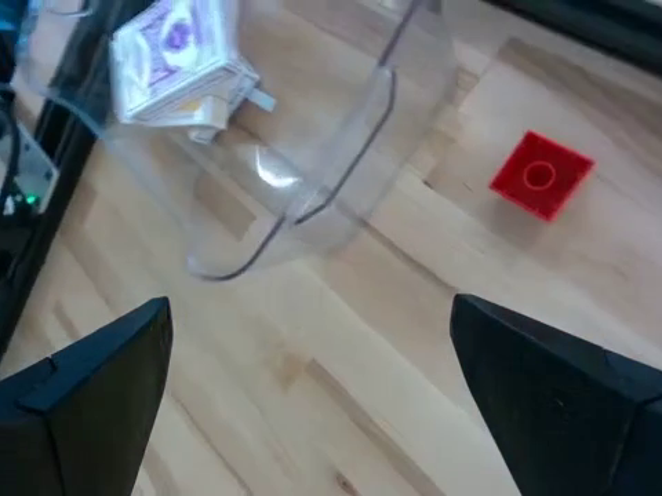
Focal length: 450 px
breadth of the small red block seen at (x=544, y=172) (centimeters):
3
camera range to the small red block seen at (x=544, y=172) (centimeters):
21
